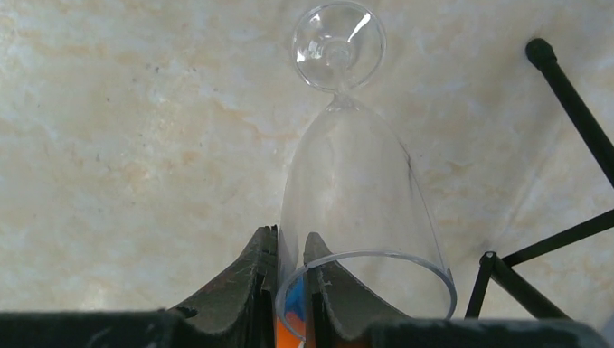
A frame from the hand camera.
Of the pair the surface at [72, 51] and the surface at [120, 207], the one farther out is the surface at [120, 207].
Looking through the camera, the surface at [567, 240] is about 30.5 centimetres away.
The surface at [430, 75] appears at a camera distance of 33.6 centimetres.
From where the picture was taken, the surface at [547, 316] is about 31.0 centimetres away.
The real-world distance between the surface at [430, 75] and the surface at [120, 207] is approximately 28.8 centimetres.
The depth of the surface at [454, 15] is 32.3 centimetres.
